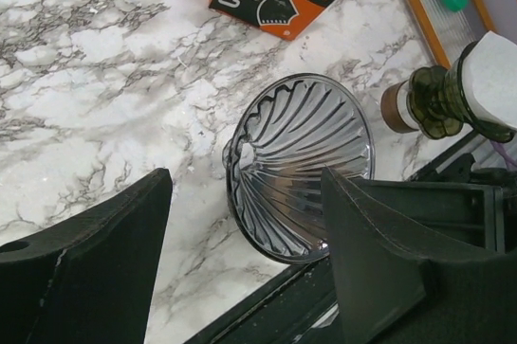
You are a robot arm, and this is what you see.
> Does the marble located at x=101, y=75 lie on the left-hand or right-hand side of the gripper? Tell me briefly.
Left!
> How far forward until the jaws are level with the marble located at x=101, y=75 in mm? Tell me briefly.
Something like 248 mm.
